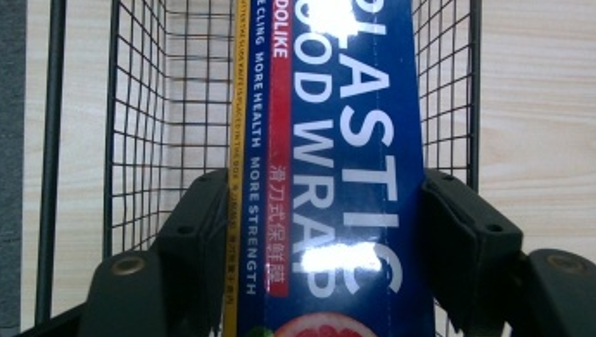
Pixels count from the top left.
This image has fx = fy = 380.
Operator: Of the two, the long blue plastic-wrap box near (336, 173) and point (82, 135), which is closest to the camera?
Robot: Pretty sure it's the long blue plastic-wrap box near (336, 173).
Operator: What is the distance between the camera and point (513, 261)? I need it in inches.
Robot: Point (513, 261) sits about 2.8 in away.
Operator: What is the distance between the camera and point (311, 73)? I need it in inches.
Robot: Maybe 3.8 in.
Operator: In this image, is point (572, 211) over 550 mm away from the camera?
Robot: No
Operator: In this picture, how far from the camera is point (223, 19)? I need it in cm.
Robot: Close to 22.7 cm.
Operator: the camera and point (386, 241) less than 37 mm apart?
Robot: No
